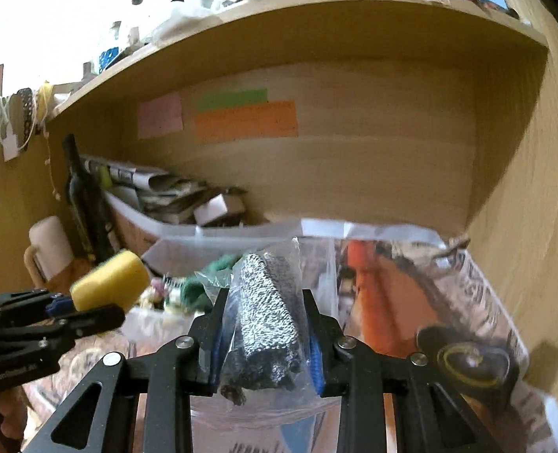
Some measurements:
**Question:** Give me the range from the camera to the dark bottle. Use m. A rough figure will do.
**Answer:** 0.33

